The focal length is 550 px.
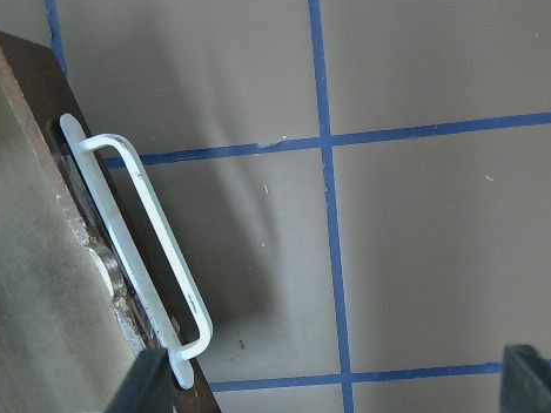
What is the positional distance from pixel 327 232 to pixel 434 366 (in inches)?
6.72

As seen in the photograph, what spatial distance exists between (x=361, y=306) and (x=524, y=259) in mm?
159

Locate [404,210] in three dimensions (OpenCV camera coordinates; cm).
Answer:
(12.1, 0.4, 51.1)

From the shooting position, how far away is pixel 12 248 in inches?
16.53

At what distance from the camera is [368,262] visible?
522 millimetres

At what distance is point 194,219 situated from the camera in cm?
53.3

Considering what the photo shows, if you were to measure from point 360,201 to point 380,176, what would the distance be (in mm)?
29

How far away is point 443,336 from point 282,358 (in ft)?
0.524

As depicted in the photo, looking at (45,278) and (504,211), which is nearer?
(45,278)

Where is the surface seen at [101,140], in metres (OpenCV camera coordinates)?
(-0.114, -0.043, 0.368)

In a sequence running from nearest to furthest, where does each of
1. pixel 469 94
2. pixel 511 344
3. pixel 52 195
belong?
pixel 52 195, pixel 469 94, pixel 511 344

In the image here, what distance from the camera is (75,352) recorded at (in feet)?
1.404

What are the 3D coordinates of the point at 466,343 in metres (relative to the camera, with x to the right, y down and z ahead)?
(0.186, 0.133, 0.524)

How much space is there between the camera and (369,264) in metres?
0.522

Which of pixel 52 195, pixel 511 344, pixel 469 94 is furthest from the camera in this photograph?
pixel 511 344

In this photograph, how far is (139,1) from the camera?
507mm

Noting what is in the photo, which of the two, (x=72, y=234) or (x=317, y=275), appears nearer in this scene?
(x=72, y=234)

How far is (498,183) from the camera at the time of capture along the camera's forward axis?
49.8cm

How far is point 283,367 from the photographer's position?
1.795ft

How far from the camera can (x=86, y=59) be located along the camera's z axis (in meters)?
0.519

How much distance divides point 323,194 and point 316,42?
137 mm

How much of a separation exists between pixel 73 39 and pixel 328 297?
339mm
